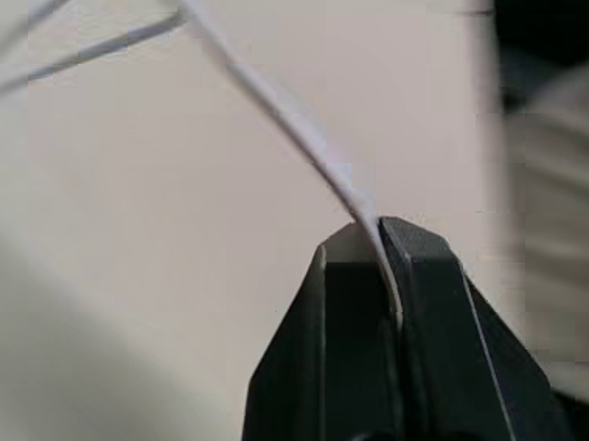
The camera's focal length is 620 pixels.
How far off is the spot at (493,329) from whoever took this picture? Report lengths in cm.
around 6.8 cm

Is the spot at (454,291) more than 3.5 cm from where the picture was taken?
yes

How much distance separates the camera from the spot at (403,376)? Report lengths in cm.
around 6.6 cm

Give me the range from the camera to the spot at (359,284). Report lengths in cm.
around 7.3 cm

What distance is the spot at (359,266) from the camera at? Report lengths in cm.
around 7.6 cm

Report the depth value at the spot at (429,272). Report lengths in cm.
around 7.2 cm

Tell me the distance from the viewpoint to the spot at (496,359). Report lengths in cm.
around 6.5 cm

